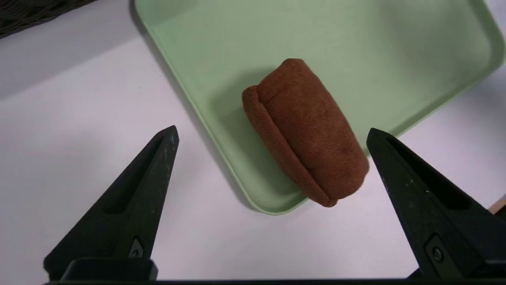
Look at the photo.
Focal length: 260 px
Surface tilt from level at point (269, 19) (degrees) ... 0
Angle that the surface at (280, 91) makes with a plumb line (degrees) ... 84
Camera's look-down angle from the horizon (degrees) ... 78
